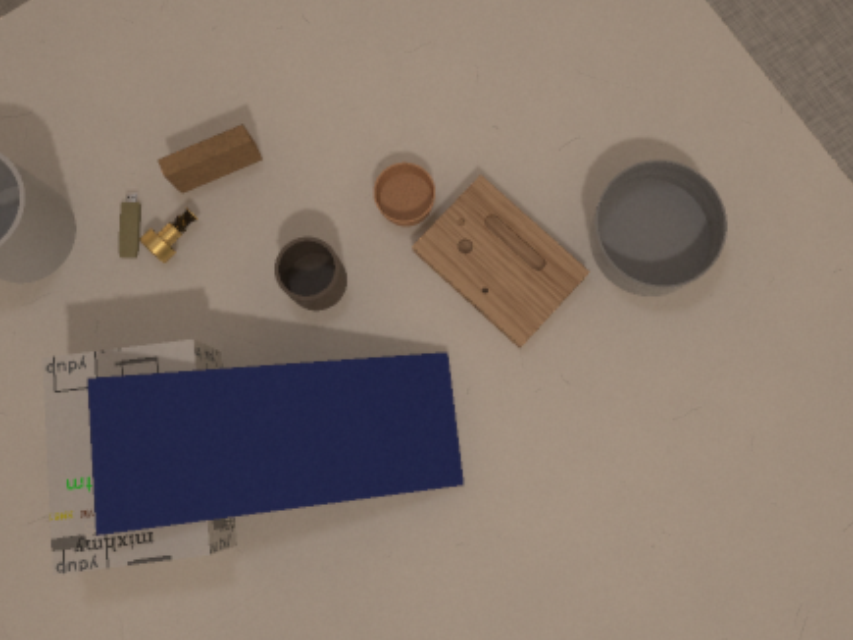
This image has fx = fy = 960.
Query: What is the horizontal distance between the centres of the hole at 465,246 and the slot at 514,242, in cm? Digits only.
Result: 3.2
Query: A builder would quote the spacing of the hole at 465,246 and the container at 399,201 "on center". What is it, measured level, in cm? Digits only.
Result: 5.3
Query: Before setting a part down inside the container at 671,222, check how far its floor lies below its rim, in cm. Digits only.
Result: 3.4
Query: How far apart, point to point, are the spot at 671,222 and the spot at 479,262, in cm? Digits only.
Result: 13.2
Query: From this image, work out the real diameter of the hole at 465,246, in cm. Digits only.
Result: 1.0
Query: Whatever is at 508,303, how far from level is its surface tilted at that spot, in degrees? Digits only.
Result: 0
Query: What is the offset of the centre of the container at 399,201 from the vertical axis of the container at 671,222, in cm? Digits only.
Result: 16.5
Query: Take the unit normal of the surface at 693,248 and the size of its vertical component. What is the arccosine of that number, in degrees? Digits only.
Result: 0
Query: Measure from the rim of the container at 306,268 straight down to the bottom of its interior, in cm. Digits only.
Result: 3.5
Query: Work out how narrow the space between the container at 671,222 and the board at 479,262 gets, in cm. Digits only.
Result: 0.9
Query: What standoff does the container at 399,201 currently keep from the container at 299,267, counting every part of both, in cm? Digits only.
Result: 4.0
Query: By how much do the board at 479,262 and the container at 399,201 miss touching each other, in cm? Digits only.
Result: 0.7
